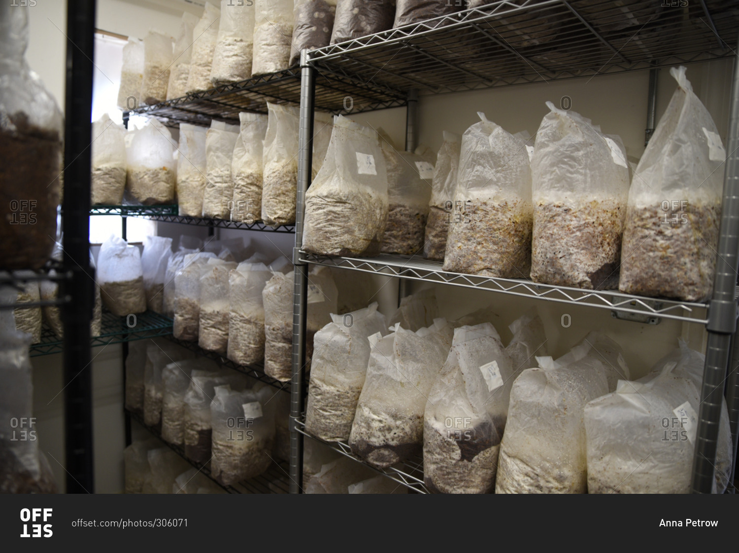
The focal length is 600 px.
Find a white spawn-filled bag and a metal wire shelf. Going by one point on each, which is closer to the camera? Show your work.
White spawn-filled bag: pixel (676, 204), depth ≈ 106.1 cm
Metal wire shelf: pixel (519, 286), depth ≈ 132.5 cm
Comparison: 106.1 < 132.5
Closer: white spawn-filled bag
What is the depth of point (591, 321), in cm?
156.7
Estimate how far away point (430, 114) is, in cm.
187.7
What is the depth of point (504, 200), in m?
1.295
